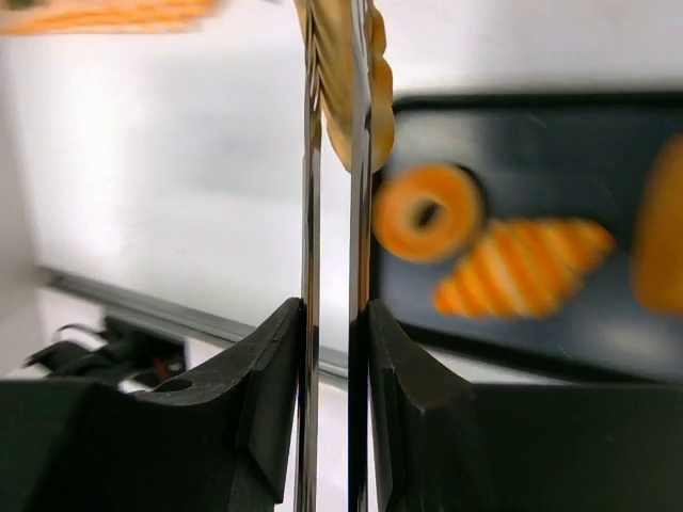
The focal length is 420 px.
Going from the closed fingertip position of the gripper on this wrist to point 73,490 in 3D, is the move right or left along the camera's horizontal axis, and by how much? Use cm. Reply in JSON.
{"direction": "left", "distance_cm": 1.6}

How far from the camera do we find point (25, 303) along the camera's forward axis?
77.3cm

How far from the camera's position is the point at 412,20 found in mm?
366

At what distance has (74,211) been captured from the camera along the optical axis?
673mm

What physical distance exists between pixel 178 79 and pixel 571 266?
18.76 inches

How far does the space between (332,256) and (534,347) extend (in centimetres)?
22.1

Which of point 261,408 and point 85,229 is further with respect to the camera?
point 85,229

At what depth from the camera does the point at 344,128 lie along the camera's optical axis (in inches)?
6.05

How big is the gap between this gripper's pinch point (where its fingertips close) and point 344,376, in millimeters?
370

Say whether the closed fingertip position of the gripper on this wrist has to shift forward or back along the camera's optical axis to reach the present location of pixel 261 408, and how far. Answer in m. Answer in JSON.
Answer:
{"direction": "back", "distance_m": 0.069}

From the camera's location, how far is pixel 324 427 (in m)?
0.522

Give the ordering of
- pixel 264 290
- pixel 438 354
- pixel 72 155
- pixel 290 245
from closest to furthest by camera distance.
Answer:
pixel 438 354 → pixel 290 245 → pixel 264 290 → pixel 72 155

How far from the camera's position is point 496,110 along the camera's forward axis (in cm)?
35.0

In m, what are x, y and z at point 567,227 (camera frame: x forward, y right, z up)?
(0.330, 0.171, 0.020)

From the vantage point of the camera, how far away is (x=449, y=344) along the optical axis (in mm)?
418

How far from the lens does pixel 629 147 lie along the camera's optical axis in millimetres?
314

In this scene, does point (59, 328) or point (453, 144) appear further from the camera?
point (59, 328)

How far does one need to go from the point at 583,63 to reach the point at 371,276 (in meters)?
0.263

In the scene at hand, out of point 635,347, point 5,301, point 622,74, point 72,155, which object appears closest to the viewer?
point 622,74

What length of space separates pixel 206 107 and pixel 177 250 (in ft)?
0.661

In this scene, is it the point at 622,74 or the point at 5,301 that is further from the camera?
the point at 5,301

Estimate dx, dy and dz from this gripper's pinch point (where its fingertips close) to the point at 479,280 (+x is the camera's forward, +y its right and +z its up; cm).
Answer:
(20.3, 11.4, -0.4)

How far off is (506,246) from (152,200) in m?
0.473

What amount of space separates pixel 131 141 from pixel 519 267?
522 millimetres

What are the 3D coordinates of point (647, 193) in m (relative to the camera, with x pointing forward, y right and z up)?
(0.316, 0.226, 0.045)

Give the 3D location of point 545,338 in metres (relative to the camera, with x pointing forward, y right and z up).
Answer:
(0.377, 0.176, -0.078)

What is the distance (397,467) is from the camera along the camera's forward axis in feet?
0.199
